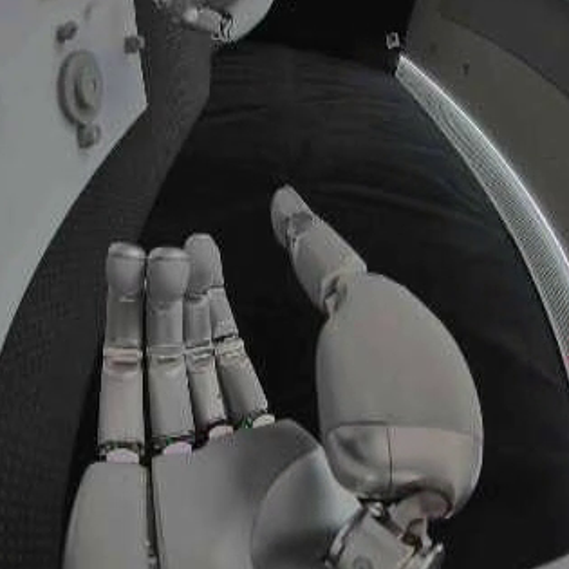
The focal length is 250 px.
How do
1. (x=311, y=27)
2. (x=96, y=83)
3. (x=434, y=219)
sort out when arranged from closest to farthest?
(x=96, y=83) < (x=434, y=219) < (x=311, y=27)

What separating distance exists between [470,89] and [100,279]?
2329mm

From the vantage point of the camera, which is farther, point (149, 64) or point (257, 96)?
point (257, 96)

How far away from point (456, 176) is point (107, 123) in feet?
6.012

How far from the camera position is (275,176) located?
102.8cm

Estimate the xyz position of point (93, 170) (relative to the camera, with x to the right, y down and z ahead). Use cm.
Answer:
(-21.7, -10.4, 21.2)

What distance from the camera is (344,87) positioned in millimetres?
1743

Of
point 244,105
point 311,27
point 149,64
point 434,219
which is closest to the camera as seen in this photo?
point 149,64

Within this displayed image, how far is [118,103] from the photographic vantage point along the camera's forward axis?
0.761 ft

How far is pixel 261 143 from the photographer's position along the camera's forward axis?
3.743 feet

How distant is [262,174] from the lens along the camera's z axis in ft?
3.350

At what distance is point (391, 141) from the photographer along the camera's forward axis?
4.536ft

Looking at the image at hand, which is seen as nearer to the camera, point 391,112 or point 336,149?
point 336,149

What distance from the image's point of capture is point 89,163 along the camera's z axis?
0.667 feet

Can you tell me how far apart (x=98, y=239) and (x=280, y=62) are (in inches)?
88.77

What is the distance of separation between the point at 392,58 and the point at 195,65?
273.5cm

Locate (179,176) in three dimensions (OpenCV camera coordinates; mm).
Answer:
(-442, -369, 931)

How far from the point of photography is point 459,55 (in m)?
1.348

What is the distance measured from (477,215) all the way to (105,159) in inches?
66.04

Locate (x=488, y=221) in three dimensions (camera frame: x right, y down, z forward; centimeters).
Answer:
(125.9, -30.9, 117.4)

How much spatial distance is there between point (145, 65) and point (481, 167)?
2.022m

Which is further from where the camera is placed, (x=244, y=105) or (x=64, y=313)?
(x=244, y=105)

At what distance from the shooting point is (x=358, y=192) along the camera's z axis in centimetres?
105.4
